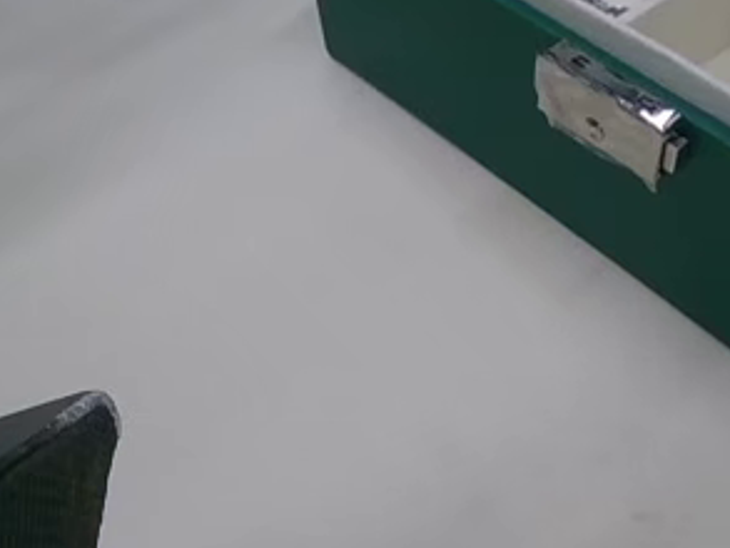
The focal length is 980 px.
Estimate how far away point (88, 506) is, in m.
0.093
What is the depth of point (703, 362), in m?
0.220
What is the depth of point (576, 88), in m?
0.200
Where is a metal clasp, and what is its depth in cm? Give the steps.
Location: (606, 113)
Opposite edges: (586, 145), (625, 83)
Span in pixels = √((625 − 586)² + (145 − 83)²) = 73 px
True span ≈ 1.5 cm
Distance from the camera = focal length × true span ÷ span in pixels = 980 × 1.5 ÷ 73 = 20.1 cm
